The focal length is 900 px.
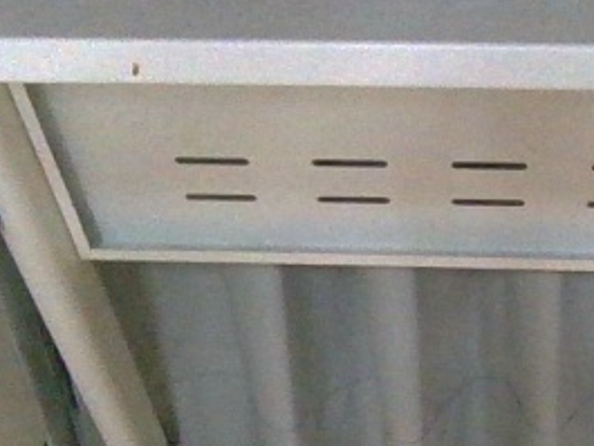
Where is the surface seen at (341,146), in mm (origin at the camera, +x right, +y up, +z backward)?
(29, 46, -559)

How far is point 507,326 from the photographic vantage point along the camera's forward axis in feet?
2.287

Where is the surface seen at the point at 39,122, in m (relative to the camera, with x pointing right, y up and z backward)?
(-0.150, 0.058, -0.565)

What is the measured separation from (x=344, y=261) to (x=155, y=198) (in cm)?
12.8

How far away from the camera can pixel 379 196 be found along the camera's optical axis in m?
0.581

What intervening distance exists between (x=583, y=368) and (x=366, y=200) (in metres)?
0.244

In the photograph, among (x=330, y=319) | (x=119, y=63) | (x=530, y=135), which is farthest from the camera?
(x=330, y=319)

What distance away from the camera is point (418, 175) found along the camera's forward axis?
568 millimetres

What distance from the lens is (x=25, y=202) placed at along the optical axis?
591 mm

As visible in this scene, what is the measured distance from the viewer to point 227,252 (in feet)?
2.002

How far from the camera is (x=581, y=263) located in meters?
0.579

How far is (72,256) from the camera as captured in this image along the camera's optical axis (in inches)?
24.81

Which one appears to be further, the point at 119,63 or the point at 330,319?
the point at 330,319

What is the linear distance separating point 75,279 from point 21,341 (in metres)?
0.127

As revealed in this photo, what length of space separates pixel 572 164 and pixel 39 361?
0.456 metres

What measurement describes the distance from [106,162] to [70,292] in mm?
106

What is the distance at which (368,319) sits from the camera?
698 mm

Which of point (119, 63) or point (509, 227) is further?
point (509, 227)

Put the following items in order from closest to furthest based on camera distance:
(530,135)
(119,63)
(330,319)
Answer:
(119,63)
(530,135)
(330,319)

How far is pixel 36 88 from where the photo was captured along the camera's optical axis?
556 millimetres

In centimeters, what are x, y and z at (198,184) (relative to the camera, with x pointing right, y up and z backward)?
(-6.0, 2.3, -58.5)

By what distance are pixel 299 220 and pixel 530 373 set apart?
229 mm
